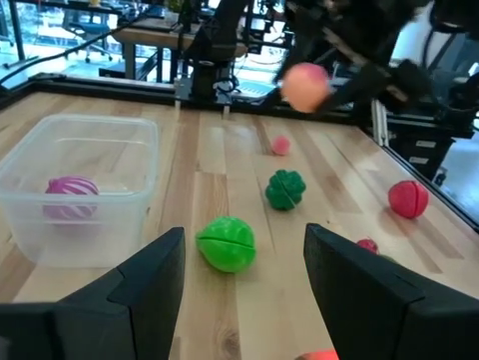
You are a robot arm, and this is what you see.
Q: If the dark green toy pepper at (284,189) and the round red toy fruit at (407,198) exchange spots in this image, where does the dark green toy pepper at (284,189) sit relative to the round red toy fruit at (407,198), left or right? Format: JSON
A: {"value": "right"}
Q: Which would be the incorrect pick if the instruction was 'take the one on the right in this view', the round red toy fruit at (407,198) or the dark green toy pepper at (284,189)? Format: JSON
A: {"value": "the dark green toy pepper"}
